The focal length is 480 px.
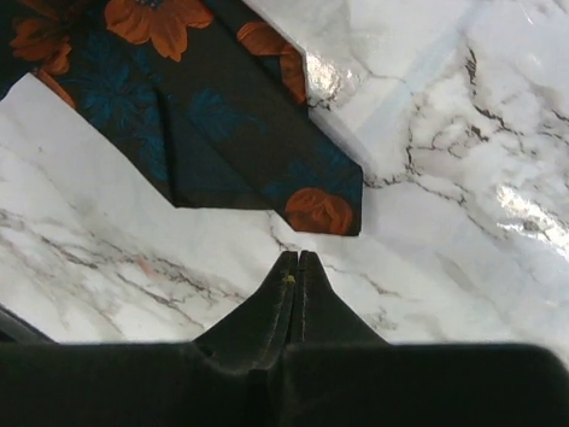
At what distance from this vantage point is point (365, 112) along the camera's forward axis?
15.3 centimetres

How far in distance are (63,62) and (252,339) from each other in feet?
0.43

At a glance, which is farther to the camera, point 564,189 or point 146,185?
point 146,185

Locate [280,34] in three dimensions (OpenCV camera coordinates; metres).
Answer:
(-0.001, -0.057, 0.150)

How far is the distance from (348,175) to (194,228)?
0.07 meters

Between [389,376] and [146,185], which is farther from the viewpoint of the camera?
[146,185]

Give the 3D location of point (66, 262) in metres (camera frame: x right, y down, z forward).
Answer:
(-0.105, 0.024, 0.237)

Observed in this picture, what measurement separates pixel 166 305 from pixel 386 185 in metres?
0.12

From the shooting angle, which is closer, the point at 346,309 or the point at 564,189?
the point at 346,309

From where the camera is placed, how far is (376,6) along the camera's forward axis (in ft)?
0.45

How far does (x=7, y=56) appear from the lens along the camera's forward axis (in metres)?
0.15

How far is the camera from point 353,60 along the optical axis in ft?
0.48

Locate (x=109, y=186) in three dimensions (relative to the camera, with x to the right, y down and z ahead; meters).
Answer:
(-0.074, -0.012, 0.205)

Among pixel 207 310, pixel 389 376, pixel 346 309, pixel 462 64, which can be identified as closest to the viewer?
pixel 389 376

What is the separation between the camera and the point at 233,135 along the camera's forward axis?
0.526 feet

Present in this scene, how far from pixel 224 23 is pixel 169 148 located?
52 mm

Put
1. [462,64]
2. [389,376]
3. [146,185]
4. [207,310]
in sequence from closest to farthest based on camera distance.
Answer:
[389,376] < [462,64] < [146,185] < [207,310]

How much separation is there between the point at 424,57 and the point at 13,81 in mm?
132

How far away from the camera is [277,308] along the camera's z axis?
0.10 metres

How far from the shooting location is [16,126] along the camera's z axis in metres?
0.20

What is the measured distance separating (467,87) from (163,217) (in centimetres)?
13.0

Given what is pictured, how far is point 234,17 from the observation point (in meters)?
0.15

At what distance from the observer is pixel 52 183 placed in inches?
8.45
